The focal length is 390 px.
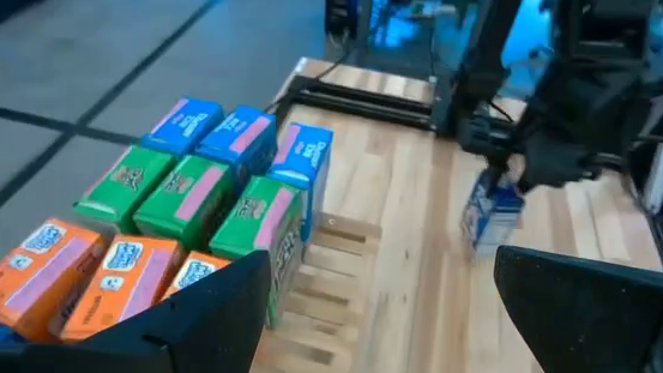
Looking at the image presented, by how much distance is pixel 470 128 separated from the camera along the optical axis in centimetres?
49.1

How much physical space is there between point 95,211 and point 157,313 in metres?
0.25

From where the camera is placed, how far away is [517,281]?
0.305 feet

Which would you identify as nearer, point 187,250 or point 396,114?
point 187,250

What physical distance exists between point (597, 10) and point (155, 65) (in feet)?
8.09

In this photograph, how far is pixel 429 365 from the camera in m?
0.51

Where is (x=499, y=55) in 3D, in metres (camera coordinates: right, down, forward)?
(0.293, -0.228, 0.670)

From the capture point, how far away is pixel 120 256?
25.7 cm

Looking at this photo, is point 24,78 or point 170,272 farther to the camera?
point 24,78

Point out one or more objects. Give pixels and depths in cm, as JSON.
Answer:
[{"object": "shelf", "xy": [318, 304], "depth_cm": 37.5}, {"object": "boxes", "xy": [199, 208], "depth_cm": 29.2}]

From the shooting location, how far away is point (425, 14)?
2.68 metres

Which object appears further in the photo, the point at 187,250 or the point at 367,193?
the point at 367,193

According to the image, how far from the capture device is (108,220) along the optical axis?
28.1 centimetres

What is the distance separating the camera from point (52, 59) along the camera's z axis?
2348 mm

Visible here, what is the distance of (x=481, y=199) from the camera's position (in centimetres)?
55.7

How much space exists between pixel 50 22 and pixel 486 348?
10.564ft

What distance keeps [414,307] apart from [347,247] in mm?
205

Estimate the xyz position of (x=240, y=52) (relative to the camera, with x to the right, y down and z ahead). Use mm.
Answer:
(-584, -863, 2547)
